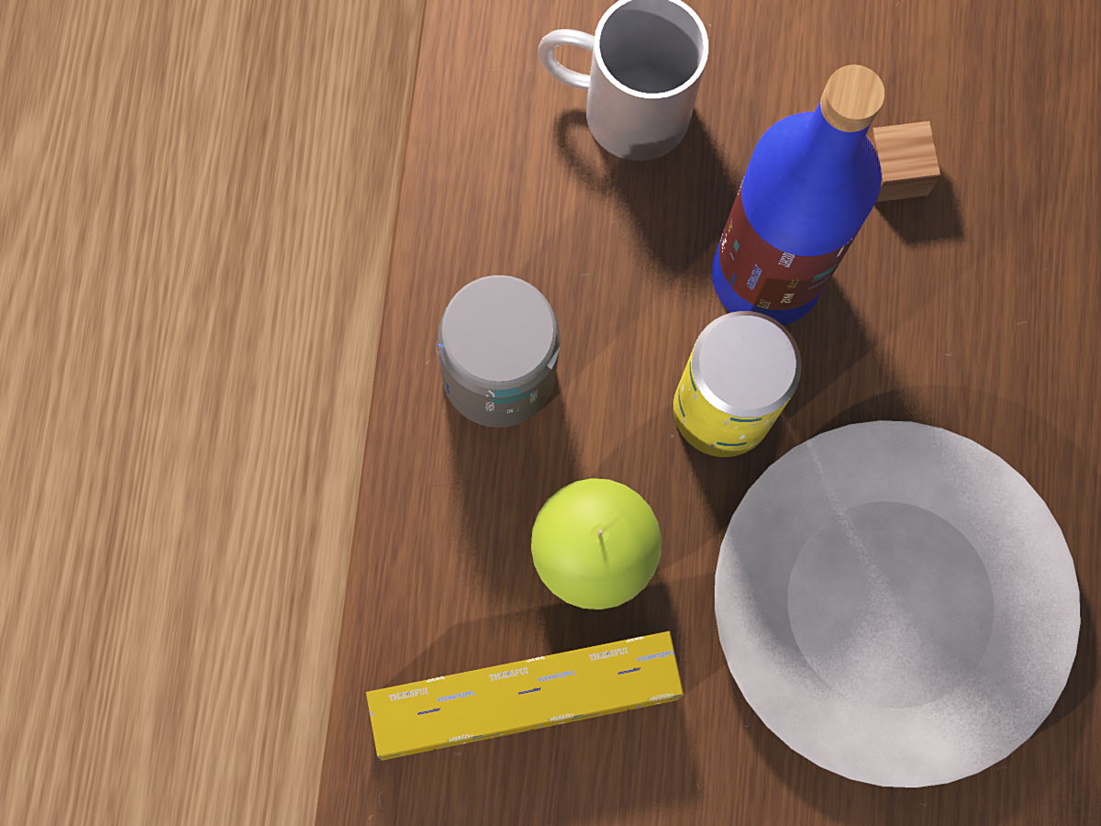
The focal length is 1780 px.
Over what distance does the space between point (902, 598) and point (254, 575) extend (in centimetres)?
98.7

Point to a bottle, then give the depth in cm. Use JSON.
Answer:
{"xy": [802, 202], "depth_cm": 99.5}

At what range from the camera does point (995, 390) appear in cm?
118.9

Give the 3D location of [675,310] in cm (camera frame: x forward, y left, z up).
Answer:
(119.5, -8.4, 6.9)

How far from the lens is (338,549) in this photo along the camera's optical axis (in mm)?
1974

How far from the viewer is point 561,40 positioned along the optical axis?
1.14 meters

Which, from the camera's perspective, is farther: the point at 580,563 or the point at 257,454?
the point at 257,454

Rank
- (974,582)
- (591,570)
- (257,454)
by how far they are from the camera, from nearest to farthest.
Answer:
(591,570) → (974,582) → (257,454)

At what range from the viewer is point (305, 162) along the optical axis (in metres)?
2.08

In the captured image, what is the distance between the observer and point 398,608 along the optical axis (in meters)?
1.14

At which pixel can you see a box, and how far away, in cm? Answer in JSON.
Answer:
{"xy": [524, 696], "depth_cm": 108.7}

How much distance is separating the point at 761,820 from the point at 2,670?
3.582ft

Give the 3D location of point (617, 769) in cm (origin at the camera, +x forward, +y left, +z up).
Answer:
(112.3, -4.2, -22.5)

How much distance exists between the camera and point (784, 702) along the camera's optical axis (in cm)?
112.0

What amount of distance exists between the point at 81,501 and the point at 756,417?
1.13 m

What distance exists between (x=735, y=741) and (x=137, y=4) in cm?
135.3

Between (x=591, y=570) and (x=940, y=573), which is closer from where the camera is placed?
(x=591, y=570)

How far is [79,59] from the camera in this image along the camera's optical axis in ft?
6.89

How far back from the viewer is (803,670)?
1.14 m
